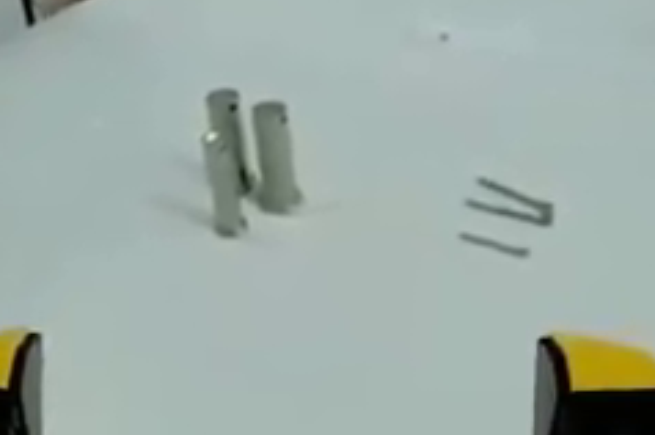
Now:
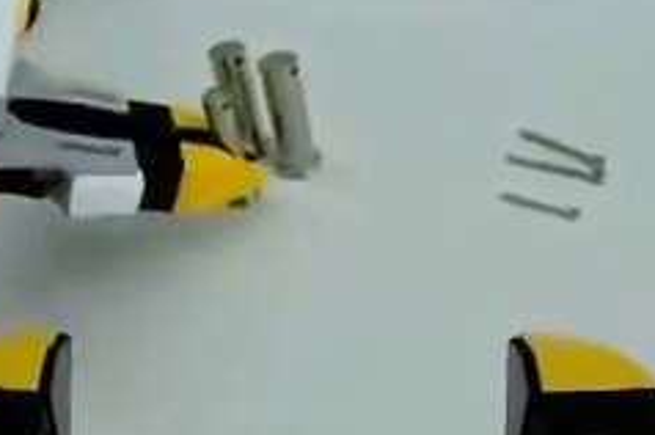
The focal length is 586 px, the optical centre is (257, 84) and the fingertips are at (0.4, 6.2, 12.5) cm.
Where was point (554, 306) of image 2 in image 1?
[506, 333]
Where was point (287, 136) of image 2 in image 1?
[273, 176]
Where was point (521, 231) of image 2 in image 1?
[476, 268]
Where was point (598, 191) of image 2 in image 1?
[546, 233]
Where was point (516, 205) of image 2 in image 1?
[473, 244]
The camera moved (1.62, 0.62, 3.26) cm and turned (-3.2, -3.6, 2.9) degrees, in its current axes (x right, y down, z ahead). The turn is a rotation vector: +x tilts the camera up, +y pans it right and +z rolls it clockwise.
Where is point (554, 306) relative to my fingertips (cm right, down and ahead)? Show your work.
In image 1: (506, 333)
Lens distortion: too large to triangulate
Depth by eye ≈ 20.0 cm
Right of the camera ≈ 11.8 cm
Down from the camera ≈ 8.9 cm
From the fingertips = (right, down, depth) - fingertips = (11.8, 8.9, 20.0) - (0.4, 6.2, 12.5) = (11.4, 2.7, 7.5) cm
Between the fingers? no
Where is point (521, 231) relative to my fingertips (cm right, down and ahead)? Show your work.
In image 1: (476, 268)
Lens distortion: too large to triangulate
Depth by eye ≈ 23.9 cm
Right of the camera ≈ 11.8 cm
Down from the camera ≈ 6.6 cm
From the fingertips = (right, down, depth) - fingertips = (11.8, 6.6, 23.9) - (0.4, 6.2, 12.5) = (11.4, 0.4, 11.4) cm
Between the fingers? no
